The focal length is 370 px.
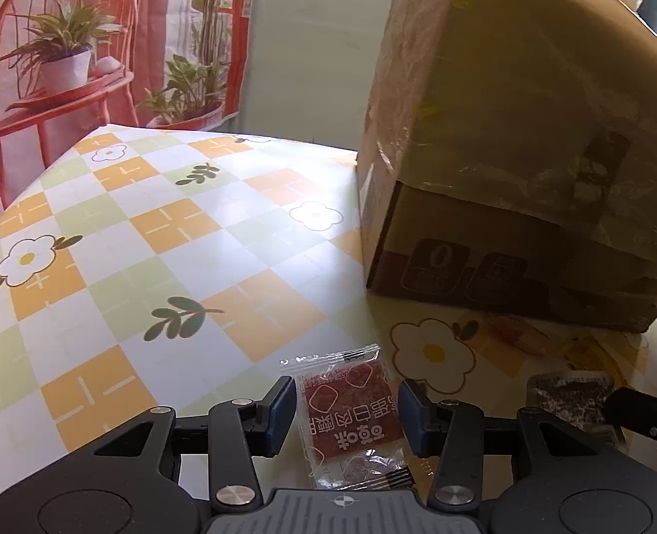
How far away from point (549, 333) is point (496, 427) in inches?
8.26

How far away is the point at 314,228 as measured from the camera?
29.9 cm

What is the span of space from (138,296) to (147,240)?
0.185ft

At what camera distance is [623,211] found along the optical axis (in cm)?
17.8

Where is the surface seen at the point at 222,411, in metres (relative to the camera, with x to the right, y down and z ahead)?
(-0.030, 0.039, 0.094)

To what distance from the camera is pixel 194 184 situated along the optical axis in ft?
1.060

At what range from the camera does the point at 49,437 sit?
0.139 m

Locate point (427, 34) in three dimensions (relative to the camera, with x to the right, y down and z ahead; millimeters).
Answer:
(44, -110, 146)

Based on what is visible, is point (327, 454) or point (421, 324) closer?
point (327, 454)

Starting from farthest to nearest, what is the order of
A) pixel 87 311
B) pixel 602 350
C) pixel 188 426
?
pixel 602 350
pixel 87 311
pixel 188 426

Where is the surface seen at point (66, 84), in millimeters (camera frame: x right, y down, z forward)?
(-616, -436, 630)

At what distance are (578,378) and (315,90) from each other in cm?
154.8

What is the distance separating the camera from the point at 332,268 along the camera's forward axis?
0.878ft

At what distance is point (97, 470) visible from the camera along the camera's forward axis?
0.057 metres

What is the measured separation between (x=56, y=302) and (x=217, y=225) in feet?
0.454

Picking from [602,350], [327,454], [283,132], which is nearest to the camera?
[327,454]

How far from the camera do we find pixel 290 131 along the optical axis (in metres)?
1.609

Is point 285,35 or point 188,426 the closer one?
point 188,426

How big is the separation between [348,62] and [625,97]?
149.9 centimetres

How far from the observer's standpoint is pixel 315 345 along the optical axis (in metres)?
0.218

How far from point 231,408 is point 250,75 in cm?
161.9

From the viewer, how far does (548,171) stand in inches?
6.70

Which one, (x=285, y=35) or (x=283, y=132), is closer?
(x=285, y=35)
